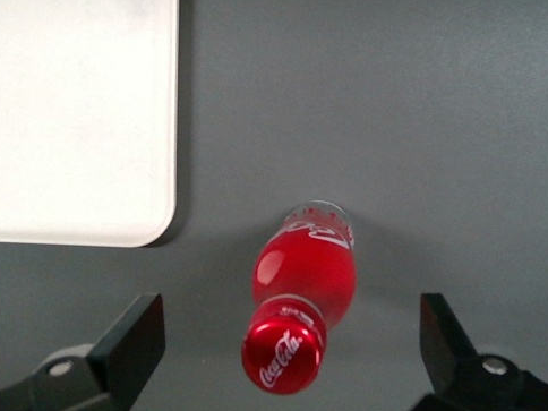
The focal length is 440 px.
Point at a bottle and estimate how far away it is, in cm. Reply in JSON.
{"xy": [302, 281], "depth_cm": 18.3}
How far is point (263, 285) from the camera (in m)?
0.19
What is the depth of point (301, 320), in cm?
14.6
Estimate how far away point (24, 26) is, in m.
0.33
